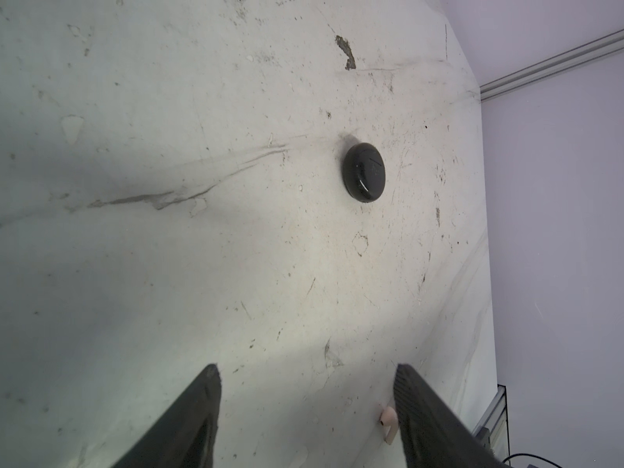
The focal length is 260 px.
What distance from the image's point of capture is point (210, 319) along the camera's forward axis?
0.14 m

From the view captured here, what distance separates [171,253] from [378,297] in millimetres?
193

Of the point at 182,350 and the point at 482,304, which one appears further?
the point at 482,304

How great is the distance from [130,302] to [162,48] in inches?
4.51

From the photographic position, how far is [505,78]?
0.69 metres

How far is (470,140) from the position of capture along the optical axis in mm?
583

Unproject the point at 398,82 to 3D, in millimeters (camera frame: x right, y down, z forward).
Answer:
(108, -177, 326)

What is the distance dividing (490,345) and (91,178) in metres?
0.72

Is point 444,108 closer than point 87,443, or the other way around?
point 87,443

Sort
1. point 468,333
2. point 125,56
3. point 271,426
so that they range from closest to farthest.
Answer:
1. point 125,56
2. point 271,426
3. point 468,333

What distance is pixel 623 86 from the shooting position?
560mm

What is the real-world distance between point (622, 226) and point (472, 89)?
410 mm

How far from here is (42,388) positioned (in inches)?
3.69

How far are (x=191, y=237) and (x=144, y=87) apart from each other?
0.227 feet

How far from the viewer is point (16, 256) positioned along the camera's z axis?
0.299 feet

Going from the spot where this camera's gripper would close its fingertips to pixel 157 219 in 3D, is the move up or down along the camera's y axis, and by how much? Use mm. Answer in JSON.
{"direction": "up", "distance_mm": 56}

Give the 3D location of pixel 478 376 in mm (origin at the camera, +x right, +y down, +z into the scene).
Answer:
(312, 250, 498)

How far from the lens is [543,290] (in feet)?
2.04

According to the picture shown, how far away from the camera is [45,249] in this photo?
9.6 centimetres

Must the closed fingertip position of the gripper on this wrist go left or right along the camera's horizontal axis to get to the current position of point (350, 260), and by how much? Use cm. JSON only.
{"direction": "right", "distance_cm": 3.4}

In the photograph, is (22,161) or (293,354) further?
(293,354)

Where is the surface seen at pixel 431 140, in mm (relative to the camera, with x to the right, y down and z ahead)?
(180, -133, 396)

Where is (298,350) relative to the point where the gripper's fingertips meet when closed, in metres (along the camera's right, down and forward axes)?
(-0.008, 0.024, 0.086)

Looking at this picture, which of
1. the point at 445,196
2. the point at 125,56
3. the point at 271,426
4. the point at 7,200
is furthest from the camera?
the point at 445,196

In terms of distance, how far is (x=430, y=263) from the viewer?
363 mm

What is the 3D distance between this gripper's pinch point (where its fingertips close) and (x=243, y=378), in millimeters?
72

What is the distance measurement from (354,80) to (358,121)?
0.04m
